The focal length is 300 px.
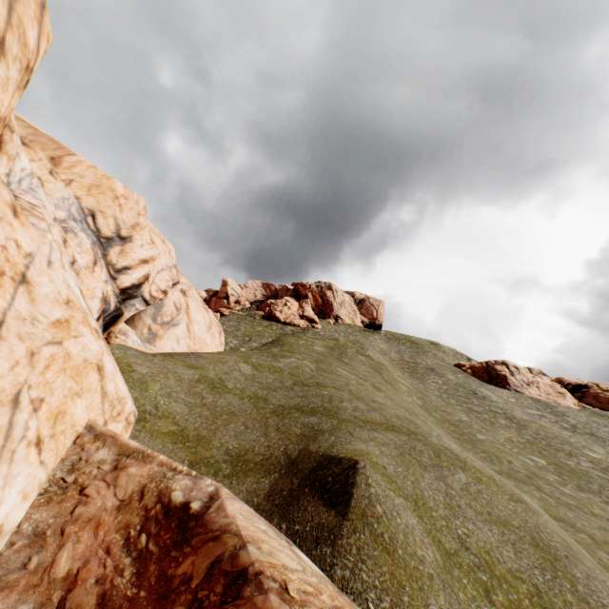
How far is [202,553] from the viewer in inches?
165

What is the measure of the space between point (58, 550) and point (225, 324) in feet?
165

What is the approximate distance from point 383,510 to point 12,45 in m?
8.94

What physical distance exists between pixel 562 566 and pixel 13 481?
34.2ft

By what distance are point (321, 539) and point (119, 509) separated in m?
3.43

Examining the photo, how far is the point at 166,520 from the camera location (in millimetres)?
4875

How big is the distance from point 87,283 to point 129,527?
26.4 ft

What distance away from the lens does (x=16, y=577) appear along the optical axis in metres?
4.01

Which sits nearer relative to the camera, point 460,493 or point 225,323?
point 460,493

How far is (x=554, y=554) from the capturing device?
267 inches

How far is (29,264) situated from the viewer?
537cm

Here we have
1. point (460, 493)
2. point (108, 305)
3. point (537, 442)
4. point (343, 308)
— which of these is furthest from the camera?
point (343, 308)

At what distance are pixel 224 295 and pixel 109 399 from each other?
6567 cm

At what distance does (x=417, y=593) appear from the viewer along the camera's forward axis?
15.4ft

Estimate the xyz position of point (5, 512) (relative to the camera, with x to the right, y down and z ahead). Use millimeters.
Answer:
(-4223, 2934, 4297)

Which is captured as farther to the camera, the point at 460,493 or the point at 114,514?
the point at 460,493

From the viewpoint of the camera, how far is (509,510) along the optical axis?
7.83 meters

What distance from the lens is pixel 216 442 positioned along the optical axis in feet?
29.5

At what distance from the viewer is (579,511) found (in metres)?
14.2

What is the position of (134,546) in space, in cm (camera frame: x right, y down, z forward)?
(-250, 357, 449)

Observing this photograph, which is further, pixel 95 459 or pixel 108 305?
pixel 108 305

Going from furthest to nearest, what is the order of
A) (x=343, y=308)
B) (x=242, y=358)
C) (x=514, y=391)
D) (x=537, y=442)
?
(x=343, y=308) → (x=514, y=391) → (x=537, y=442) → (x=242, y=358)

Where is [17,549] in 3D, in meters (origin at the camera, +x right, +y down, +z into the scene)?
(-4.02, 3.43, 4.27)
